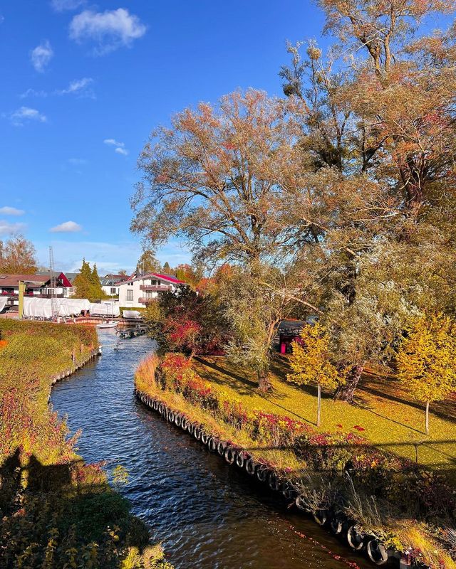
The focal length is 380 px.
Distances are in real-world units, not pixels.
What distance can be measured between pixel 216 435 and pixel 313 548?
6.65 meters

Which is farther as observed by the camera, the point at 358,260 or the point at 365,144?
the point at 365,144

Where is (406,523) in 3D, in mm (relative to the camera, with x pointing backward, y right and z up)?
(-9148, 4332, -5803)

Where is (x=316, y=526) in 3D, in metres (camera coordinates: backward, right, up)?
(-10.83, 2.55, -6.97)

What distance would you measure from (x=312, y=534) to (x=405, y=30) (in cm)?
2362

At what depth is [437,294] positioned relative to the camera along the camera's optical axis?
15.3 meters

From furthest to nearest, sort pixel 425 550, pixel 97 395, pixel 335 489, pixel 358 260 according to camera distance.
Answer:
pixel 97 395
pixel 358 260
pixel 335 489
pixel 425 550

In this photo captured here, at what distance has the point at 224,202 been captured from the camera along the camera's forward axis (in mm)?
20922

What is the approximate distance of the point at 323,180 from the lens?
18.2 m

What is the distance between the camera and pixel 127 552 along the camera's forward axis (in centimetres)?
651

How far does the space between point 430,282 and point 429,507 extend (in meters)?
8.98

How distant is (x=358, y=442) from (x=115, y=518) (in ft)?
23.9

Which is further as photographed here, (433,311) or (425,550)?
(433,311)

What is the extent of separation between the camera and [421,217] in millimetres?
20516

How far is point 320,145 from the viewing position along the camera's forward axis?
22000 millimetres

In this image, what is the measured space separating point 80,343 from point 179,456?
890 inches

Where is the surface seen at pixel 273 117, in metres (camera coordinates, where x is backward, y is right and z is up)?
(-21.22, 2.59, 9.41)

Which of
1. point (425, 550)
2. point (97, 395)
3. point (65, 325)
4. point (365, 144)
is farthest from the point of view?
point (65, 325)

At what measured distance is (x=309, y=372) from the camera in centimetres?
1533

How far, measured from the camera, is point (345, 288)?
65.0 ft

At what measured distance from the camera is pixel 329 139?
72.7ft

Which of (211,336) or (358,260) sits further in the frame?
(211,336)

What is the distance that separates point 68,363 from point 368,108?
27.5 m
